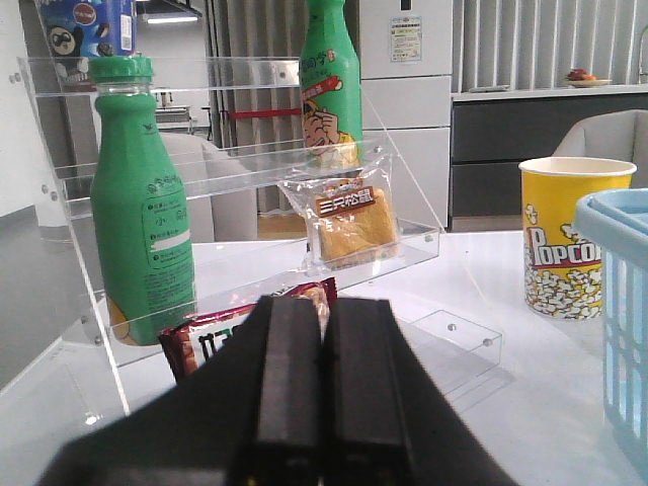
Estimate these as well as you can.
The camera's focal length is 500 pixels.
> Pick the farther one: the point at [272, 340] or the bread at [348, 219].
The bread at [348, 219], I'd say.
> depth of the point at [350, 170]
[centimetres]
Approximately 52.2 cm.
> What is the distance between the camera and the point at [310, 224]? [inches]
That's 18.6 in.
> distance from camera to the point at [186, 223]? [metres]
Roughly 0.377 m from the viewpoint.
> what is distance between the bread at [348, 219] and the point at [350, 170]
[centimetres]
About 6.3 cm apart.
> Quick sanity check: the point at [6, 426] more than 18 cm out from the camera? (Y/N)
Y
